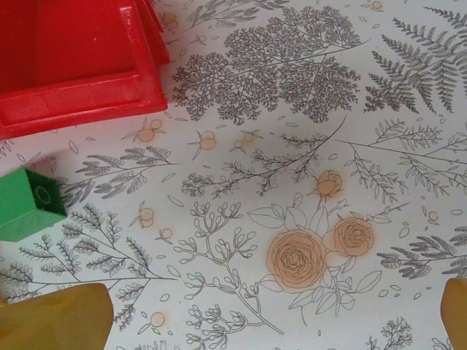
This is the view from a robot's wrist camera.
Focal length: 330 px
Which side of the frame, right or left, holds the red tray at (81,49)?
left
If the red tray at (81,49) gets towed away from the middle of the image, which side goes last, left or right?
right
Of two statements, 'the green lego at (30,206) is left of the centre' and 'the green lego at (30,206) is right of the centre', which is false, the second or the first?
the second
